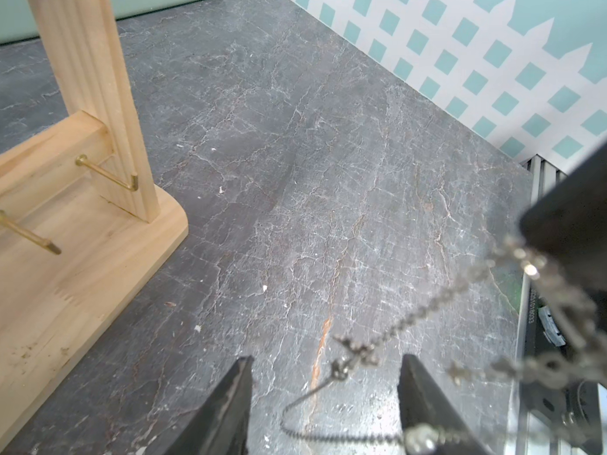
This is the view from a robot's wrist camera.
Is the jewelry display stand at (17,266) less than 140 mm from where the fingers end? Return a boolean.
False
